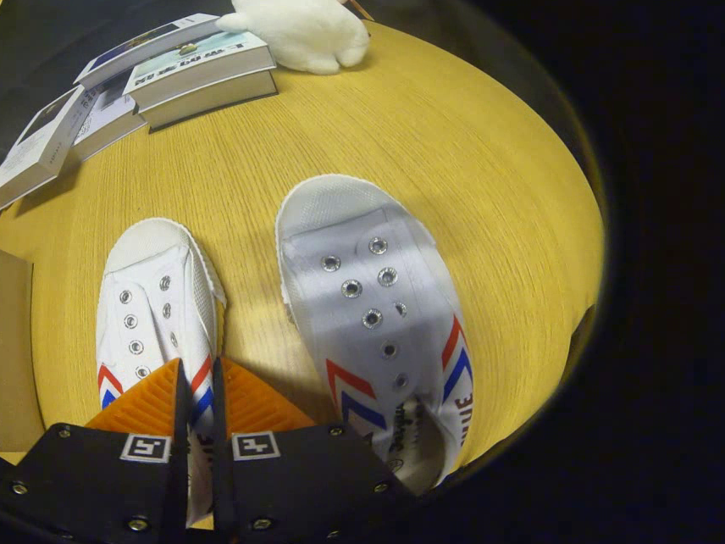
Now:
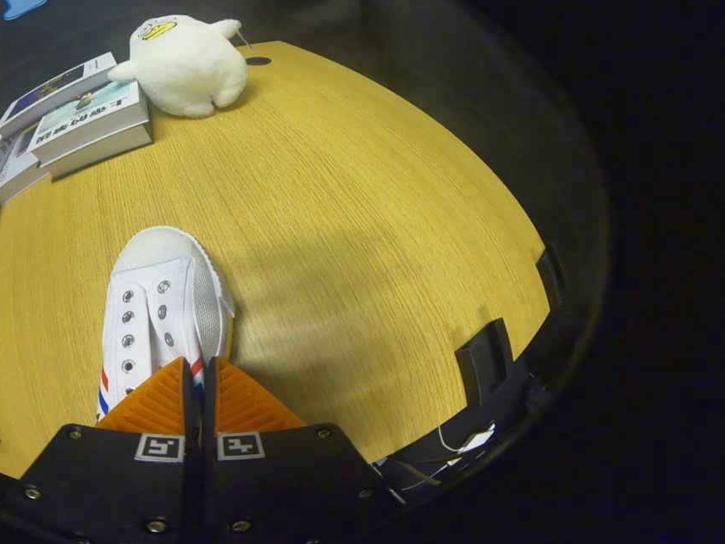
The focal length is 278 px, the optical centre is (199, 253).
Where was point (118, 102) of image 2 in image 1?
[237, 46]
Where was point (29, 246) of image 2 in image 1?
[122, 203]
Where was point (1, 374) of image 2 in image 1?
[68, 364]
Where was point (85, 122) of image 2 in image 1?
[199, 62]
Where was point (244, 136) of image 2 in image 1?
[384, 93]
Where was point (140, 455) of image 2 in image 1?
on the gripper
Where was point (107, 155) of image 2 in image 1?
[223, 103]
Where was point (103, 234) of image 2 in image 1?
[234, 187]
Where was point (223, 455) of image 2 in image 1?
on the gripper
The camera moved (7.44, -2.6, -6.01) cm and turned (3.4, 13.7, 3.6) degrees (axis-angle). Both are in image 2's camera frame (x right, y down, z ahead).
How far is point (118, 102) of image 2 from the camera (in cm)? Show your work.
In image 1: (237, 46)
Lens distortion: too large to triangulate
Estimated depth ≈ 28.9 cm
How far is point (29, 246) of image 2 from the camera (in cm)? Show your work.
In image 1: (122, 203)
Lens distortion: too large to triangulate
Estimated depth ≈ 31.4 cm
